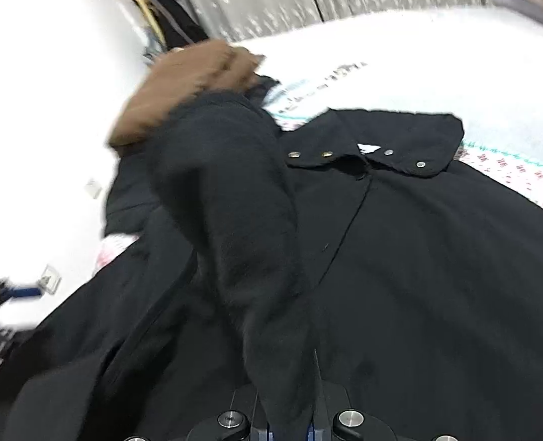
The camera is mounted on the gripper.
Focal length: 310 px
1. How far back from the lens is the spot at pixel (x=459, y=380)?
18.9 cm.
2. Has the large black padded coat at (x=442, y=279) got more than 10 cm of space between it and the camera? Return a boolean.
True
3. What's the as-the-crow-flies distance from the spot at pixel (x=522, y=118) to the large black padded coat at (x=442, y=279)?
41.7 cm.
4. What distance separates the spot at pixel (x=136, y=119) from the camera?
55.6 cm.
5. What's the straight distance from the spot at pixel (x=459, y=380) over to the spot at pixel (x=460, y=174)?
25.8 cm.
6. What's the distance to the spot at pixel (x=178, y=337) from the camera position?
28.7 cm.
